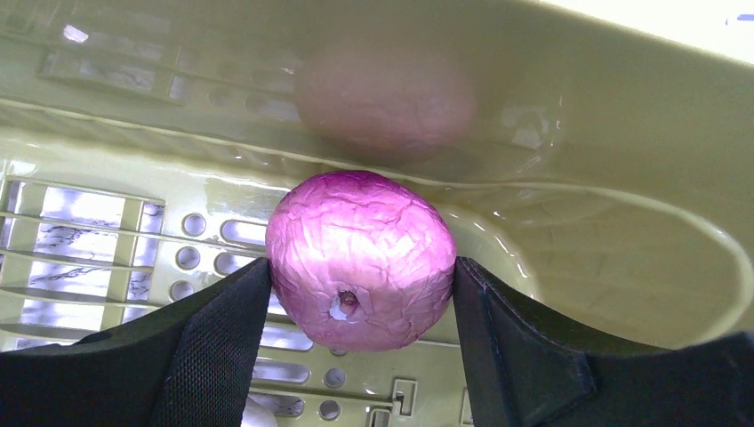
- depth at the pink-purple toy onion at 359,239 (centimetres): 12
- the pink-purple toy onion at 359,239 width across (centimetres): 6
